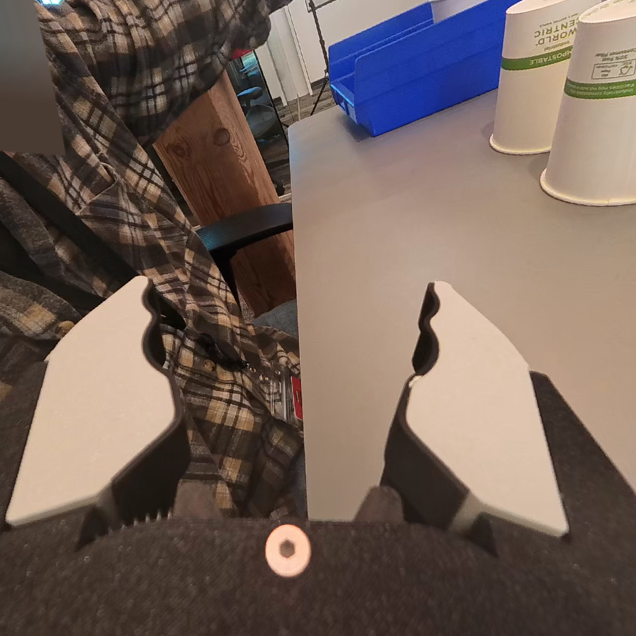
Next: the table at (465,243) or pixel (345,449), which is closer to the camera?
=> Pixel (345,449) sits closer.
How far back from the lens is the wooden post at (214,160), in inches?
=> It's 29.4 inches away.
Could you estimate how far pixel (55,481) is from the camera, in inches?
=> 2.3 inches, roughly.
